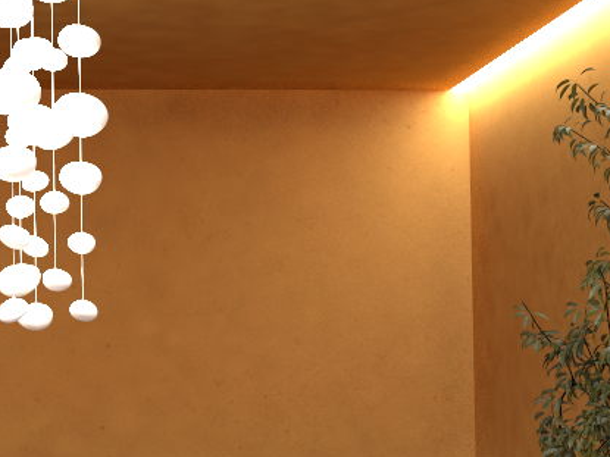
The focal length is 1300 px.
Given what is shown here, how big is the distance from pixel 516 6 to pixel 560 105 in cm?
78

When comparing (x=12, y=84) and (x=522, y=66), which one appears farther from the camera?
(x=522, y=66)

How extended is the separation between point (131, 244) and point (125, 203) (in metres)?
0.27

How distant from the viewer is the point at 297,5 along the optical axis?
20.7 ft

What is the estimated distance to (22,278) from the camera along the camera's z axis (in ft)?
11.8

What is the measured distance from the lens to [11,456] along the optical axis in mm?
8141

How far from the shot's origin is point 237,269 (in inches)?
333

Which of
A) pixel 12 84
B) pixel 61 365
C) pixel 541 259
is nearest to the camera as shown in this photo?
pixel 12 84

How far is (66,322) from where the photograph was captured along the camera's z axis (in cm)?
826

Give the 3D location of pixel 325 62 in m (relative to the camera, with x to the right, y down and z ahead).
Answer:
(0.12, -0.97, 7.72)

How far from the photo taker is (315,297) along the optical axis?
27.9 feet

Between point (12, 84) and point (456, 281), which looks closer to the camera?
point (12, 84)

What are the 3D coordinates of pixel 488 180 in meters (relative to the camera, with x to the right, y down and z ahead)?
(1.15, -0.30, 8.33)

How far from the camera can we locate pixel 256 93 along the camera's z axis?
8558 millimetres

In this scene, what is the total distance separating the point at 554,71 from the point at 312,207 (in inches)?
80.5

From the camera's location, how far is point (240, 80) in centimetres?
820

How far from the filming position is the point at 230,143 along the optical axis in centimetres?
851

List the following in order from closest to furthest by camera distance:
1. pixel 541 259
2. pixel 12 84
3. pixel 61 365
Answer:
pixel 12 84
pixel 541 259
pixel 61 365

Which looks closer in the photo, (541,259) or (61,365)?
(541,259)

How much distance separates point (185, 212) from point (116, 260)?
1.79ft

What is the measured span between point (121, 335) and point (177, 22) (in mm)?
2476

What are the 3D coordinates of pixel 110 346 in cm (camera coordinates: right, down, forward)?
(-125, 75, 829)

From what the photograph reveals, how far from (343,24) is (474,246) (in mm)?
2409
